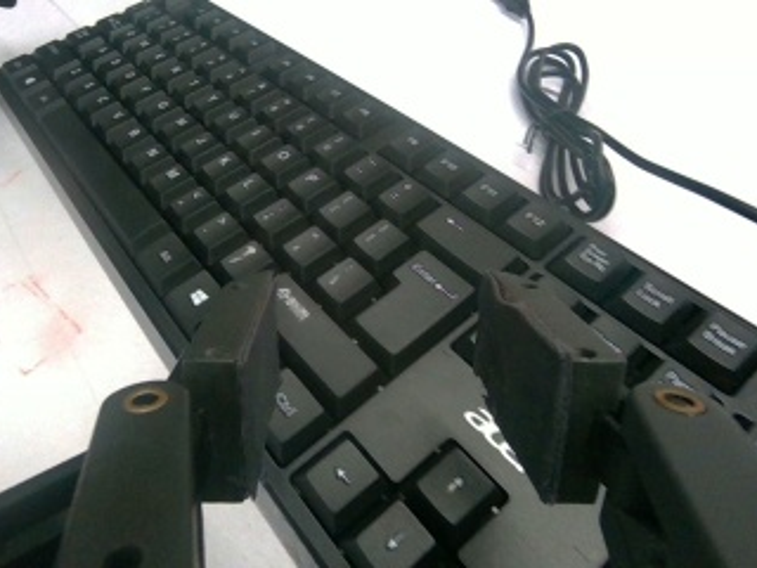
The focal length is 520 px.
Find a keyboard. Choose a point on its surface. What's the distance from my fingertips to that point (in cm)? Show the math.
Where the fingertips would meet: at (373, 313), depth: about 11.2 cm
Keyboard: at (237, 166), depth: about 19.9 cm
Ahead = object depth - fingertip depth = 19.9 - 11.2 = 8.7 cm
Right of the fingertips: about -4.6 cm
Down from the fingertips: about -5.1 cm
Distance = sqrt(ahead^2 + right^2 + down^2) = sqrt(8.7^2 + (-4.6)^2 + (-5.1)^2) = 11.1 cm
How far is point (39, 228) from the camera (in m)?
0.221
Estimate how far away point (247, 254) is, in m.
0.171
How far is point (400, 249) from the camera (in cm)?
16.5
